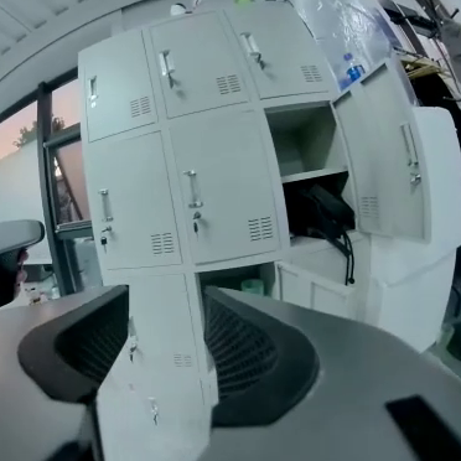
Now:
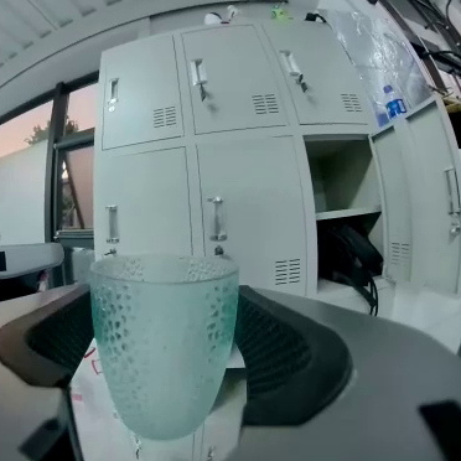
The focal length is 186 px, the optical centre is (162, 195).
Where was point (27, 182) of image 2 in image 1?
[22, 184]
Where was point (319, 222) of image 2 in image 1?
[285, 184]
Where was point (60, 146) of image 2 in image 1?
[49, 145]
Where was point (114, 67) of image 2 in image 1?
[91, 66]
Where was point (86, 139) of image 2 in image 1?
[73, 135]
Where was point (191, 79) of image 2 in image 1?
[160, 70]
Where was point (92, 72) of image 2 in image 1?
[71, 69]
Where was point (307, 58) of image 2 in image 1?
[268, 37]
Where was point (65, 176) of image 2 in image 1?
[58, 174]
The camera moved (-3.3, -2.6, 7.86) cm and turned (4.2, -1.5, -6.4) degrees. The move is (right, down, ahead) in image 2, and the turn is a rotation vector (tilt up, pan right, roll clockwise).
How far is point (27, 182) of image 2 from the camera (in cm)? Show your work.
In image 1: (22, 184)
Lens distortion: too large to triangulate
Depth ≈ 160.9 cm
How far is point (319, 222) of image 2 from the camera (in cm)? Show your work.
In image 1: (285, 184)
Lens distortion: too large to triangulate
Depth ≈ 44.2 cm
